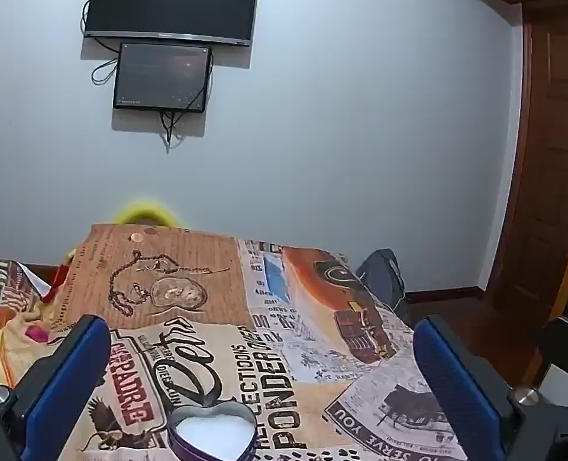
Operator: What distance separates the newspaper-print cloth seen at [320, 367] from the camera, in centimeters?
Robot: 53 centimeters.
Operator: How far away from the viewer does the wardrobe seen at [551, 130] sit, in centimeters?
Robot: 165 centimeters.
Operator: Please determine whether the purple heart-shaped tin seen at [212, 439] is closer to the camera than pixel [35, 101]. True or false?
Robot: True.
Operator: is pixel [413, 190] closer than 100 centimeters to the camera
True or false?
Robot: False.
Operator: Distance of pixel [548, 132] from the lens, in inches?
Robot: 66 inches.
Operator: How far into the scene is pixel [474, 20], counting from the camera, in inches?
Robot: 68 inches.
